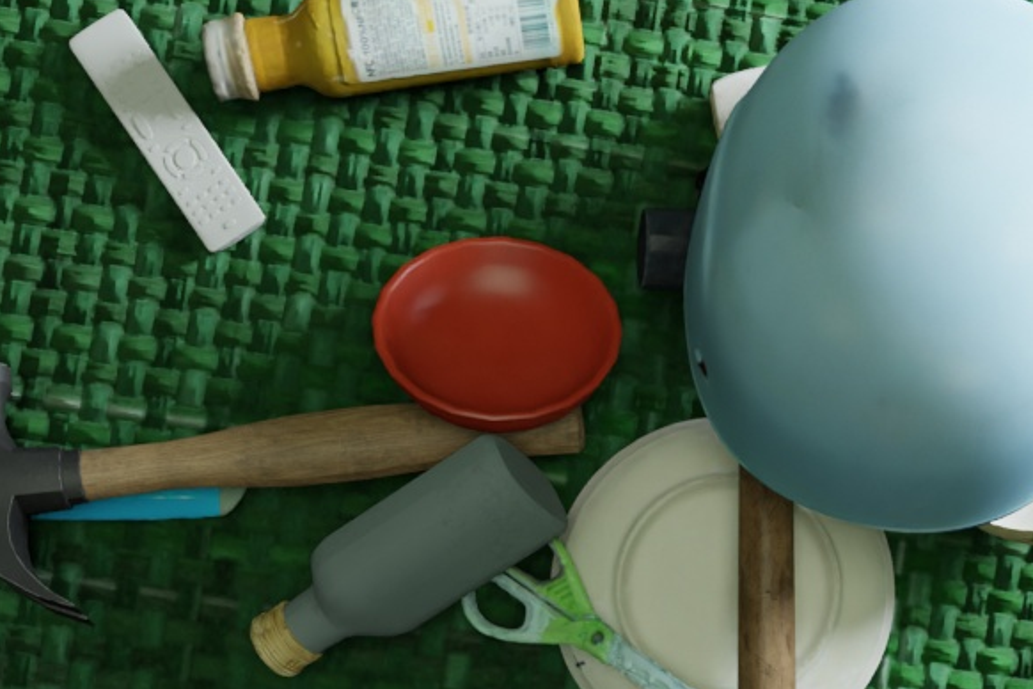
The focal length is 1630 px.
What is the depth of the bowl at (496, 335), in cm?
81.9
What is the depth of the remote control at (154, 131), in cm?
83.6
